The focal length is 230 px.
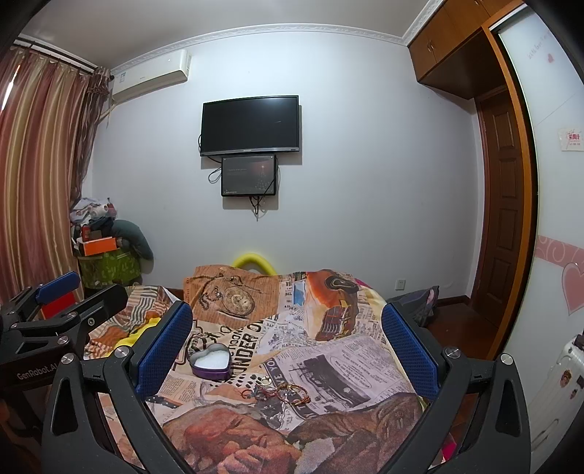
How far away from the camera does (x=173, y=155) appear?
1.571 meters

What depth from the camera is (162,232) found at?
1687 mm

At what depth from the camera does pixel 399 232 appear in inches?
63.40

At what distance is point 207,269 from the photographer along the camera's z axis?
3.130ft

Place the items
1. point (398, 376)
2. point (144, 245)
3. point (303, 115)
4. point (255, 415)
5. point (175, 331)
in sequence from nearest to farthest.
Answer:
1. point (175, 331)
2. point (255, 415)
3. point (398, 376)
4. point (303, 115)
5. point (144, 245)

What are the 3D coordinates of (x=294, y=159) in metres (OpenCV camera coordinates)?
(0.068, -0.588, 1.548)

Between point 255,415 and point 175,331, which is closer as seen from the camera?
point 175,331

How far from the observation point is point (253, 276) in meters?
1.007

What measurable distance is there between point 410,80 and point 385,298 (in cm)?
193.7

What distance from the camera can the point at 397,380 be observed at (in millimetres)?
343

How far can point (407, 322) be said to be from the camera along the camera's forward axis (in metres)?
0.083

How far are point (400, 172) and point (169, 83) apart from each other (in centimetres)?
210.0

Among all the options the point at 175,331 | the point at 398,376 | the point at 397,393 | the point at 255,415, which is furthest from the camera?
the point at 398,376

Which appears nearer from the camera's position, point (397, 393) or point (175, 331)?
point (175, 331)

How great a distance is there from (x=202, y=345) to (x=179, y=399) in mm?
190

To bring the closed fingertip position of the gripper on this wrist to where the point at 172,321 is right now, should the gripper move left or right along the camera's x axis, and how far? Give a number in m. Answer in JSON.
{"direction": "left", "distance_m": 0.052}

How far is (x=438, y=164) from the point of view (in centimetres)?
148.6

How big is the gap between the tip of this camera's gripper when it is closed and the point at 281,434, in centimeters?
23.9

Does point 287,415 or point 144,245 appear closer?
point 287,415

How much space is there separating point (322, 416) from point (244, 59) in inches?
84.30

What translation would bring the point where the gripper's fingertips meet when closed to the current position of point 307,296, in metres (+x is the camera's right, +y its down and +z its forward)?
(0.095, 0.197, 0.788)

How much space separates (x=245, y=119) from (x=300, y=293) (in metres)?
1.254

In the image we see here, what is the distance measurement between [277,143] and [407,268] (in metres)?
1.418

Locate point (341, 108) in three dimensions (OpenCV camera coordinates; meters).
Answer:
(0.425, -1.002, 1.457)

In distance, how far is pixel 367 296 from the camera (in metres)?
0.813

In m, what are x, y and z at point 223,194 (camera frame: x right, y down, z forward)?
(-0.437, -0.331, 1.558)

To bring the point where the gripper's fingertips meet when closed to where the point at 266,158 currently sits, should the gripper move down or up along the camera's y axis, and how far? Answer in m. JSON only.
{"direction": "up", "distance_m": 0.606}
